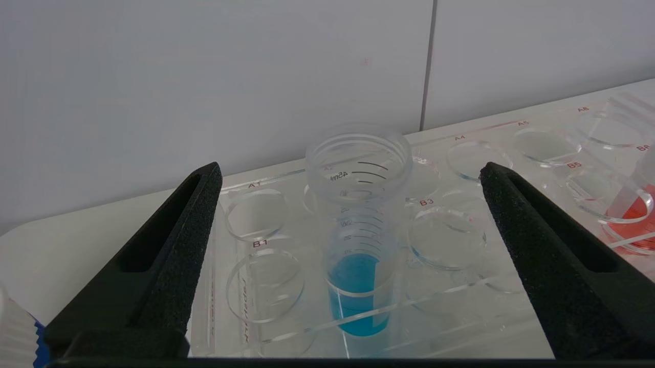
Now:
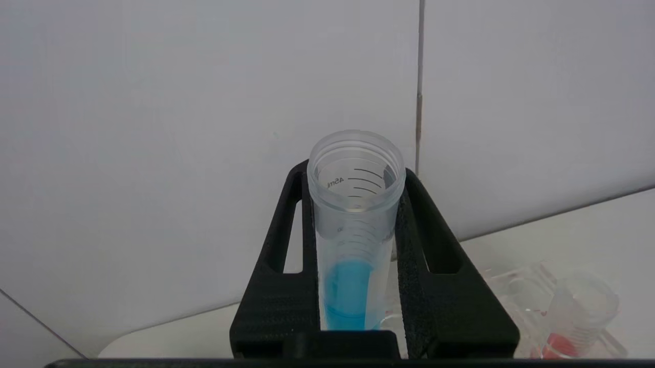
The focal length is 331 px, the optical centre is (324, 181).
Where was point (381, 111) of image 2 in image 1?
out of view
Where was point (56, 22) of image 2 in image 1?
out of view
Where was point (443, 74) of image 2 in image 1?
out of view
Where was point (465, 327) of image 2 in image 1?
on the gripper
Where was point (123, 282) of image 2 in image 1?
out of view
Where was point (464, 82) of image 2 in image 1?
out of view
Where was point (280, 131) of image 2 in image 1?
out of view
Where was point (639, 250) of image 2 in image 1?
out of view
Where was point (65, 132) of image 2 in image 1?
out of view
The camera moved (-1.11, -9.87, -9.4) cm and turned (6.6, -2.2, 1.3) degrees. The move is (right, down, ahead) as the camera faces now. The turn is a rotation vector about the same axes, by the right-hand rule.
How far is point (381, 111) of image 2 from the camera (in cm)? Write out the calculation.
Same point in image 1: out of view, so can't triangulate
Depth by eye ~ 28.1 cm
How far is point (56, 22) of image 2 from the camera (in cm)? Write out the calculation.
Same point in image 1: out of view, so can't triangulate
Depth by eye ~ 19.9 cm
